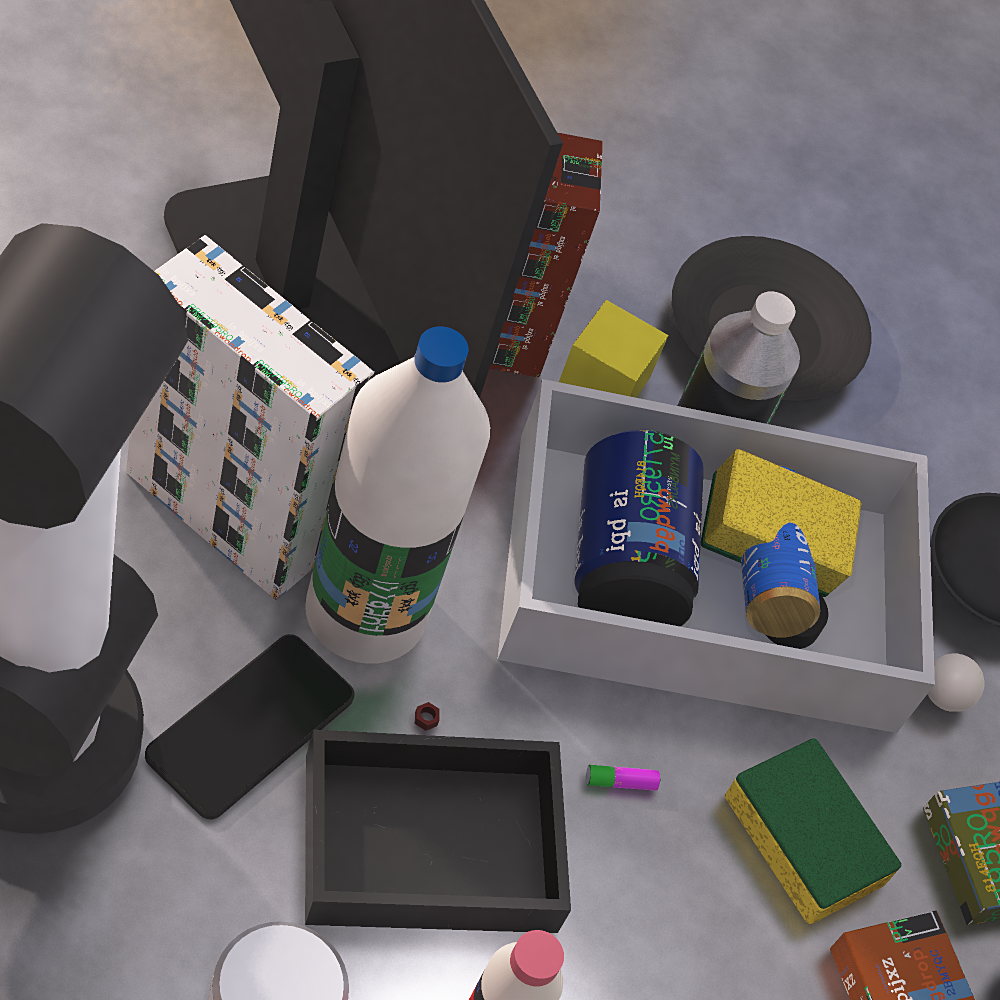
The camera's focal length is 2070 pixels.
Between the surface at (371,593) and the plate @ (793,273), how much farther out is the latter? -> Approx. 0.35 metres.
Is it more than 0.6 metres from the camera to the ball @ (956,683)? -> Yep.
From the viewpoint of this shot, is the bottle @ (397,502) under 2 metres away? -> Yep.
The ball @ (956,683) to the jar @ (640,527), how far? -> Approx. 0.26 metres.
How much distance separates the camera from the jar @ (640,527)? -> Approx. 1.46 metres.
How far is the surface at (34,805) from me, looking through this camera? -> Approx. 1.32 metres.
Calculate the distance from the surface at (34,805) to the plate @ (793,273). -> Approx. 0.78 metres.
